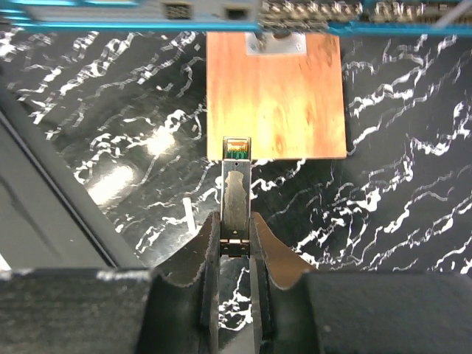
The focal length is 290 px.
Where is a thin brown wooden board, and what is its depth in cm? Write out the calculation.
Position in the image: (281, 101)
Endpoints: (207, 96), (342, 96)
Size in pixels = 342 - 207 = 135 px
Actual size ≈ 22.1 cm
Distance from the camera = focal length * actual size / size in pixels = 290 * 22.1 / 135 = 47.5 cm
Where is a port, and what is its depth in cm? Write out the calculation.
Position in the image: (175, 11)
Endpoints: (164, 11), (190, 11)
Size in pixels = 190 - 164 = 26 px
Actual size ≈ 1.6 cm
Distance from the camera = focal length * actual size / size in pixels = 290 * 1.6 / 26 = 17.8 cm
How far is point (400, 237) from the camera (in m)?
0.464
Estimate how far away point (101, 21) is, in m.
0.177
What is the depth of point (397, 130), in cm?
48.1
